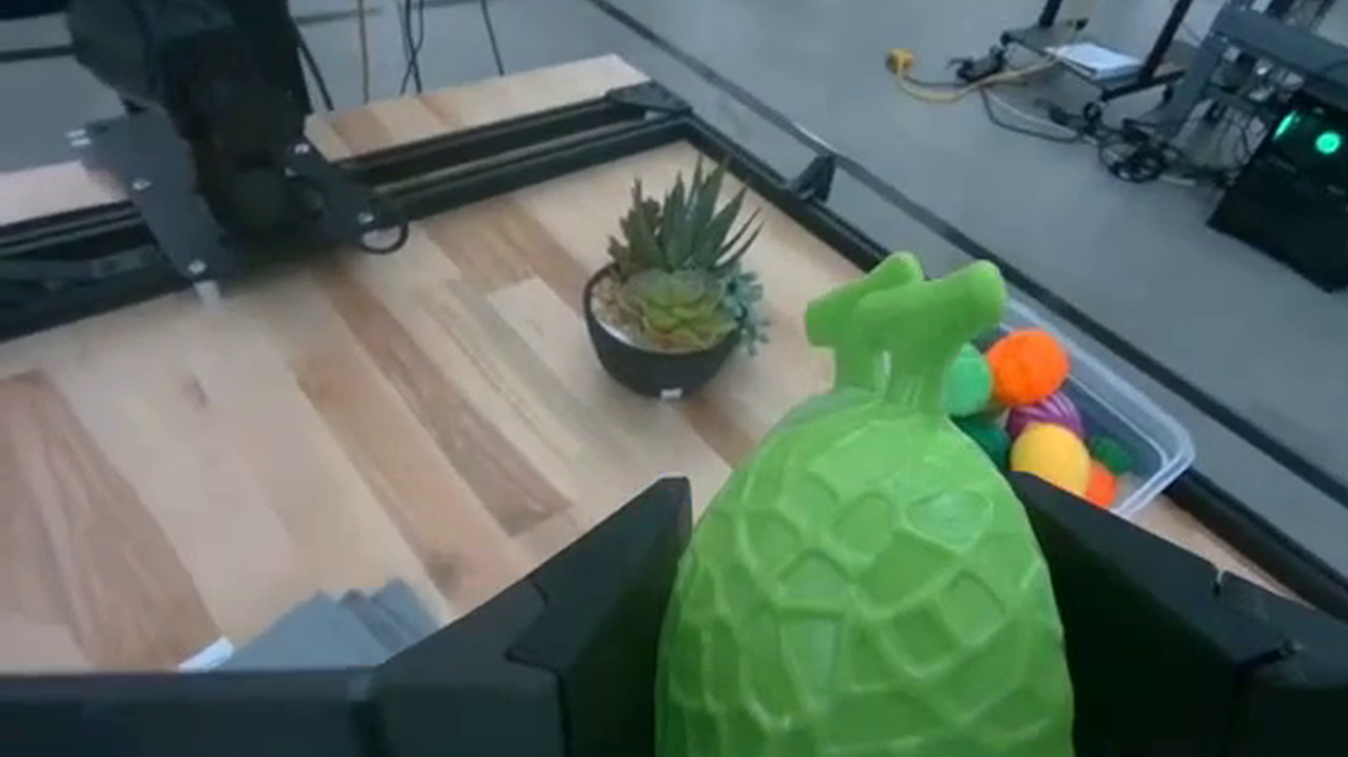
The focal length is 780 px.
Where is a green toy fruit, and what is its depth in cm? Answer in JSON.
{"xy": [861, 669], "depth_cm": 6.7}
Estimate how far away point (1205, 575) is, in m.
0.073
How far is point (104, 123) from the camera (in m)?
0.574
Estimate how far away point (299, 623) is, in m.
0.345
